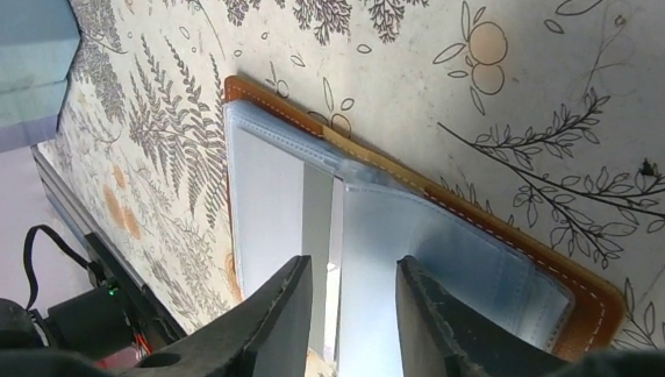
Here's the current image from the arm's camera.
Q1. From where the camera is, is the surface at <157, 148> the more distant one compared to the surface at <280, 19>?
A1. Yes.

Q2. Distance between the surface at <495, 267> and the surface at <459, 109> please
A2. I get 4.1 cm.

Q3. The surface at <615, 267> is how far from the camera?
A3. 10.6 cm from the camera.

Q4. Work out how far the surface at <280, 200> is from the camera's viewpoint.
A4. Somewhere near 18.4 cm.

Q5. I need to know which of the surface at <495, 267> and the surface at <194, 221> is farther from the camera.
A5. That's the surface at <194, 221>.

Q6. The surface at <459, 109> is how far from the camera?
A6. Maybe 12.6 cm.

Q7. Distance, the surface at <194, 221> to the surface at <280, 200>?
A7. They're about 12.6 cm apart.

Q8. Distance of the surface at <280, 19> relative to the surface at <615, 267>?
A8. Straight line: 12.5 cm.

